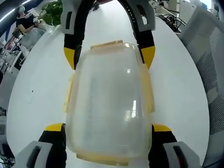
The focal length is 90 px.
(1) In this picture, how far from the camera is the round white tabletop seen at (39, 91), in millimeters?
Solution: 259 mm.
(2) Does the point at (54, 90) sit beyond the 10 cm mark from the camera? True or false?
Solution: True.
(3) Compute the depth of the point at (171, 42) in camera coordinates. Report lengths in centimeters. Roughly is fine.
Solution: 21 cm.
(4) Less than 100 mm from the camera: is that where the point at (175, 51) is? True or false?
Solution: False.
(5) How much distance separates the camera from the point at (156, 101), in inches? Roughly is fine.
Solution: 6 in.
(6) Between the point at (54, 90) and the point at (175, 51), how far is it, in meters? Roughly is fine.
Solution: 0.38 m.
